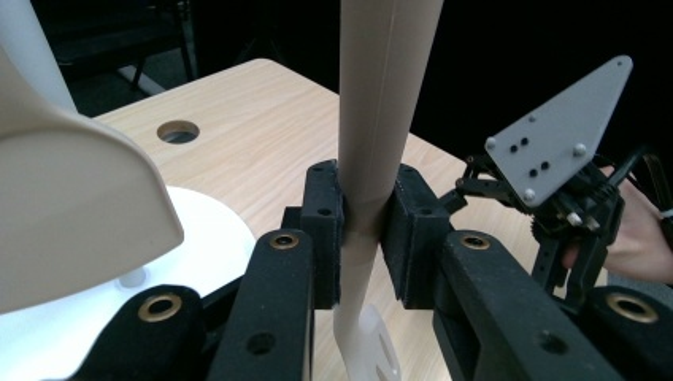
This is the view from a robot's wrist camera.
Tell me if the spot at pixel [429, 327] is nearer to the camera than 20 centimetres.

no

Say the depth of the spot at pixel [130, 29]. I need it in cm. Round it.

104 centimetres

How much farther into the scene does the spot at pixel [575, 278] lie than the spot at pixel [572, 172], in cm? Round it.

3 centimetres

